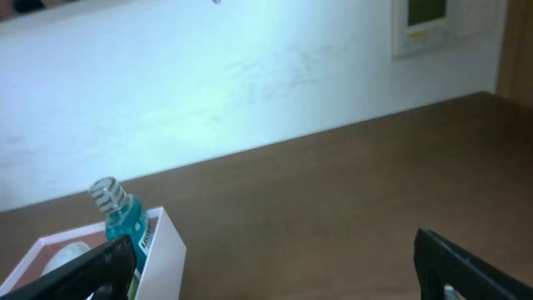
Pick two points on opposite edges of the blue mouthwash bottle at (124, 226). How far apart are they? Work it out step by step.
Physical size ≈ 5.0 cm
Edges: (106, 234), (146, 218)
Apparent size = √((146 - 106)² + (234 - 218)²) = 43 px
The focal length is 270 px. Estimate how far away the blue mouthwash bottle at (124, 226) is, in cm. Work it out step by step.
Distance = focal length · physical size / apparent size = 270 · 5.0 / 43 = 31.4 cm
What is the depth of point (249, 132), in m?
0.65
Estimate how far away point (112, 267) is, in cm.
7.7
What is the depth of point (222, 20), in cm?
52.4
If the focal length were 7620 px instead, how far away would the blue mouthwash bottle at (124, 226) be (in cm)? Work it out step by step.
Distance = focal length · physical size / apparent size = 7620 · 5.0 / 43 = 886.0 cm
